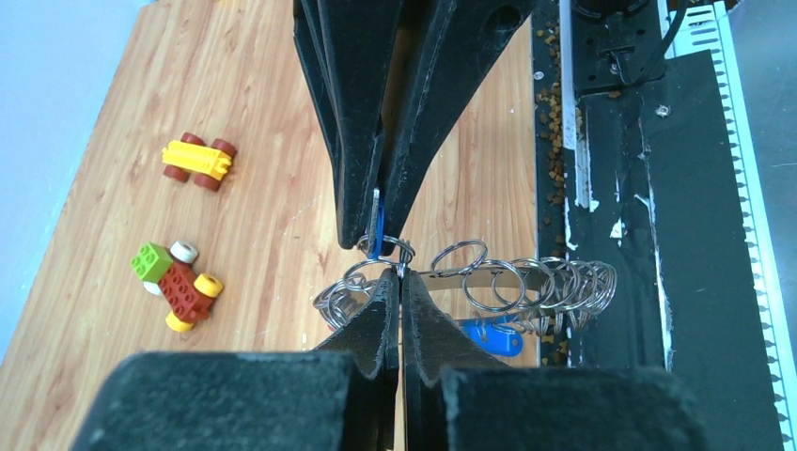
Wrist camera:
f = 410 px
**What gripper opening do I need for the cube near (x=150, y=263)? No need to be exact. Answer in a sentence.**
The cube near (x=150, y=263) is roughly 37mm across.

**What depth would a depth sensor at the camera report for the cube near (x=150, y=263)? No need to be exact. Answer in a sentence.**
The z-distance from the camera to the cube near (x=150, y=263) is 429mm.

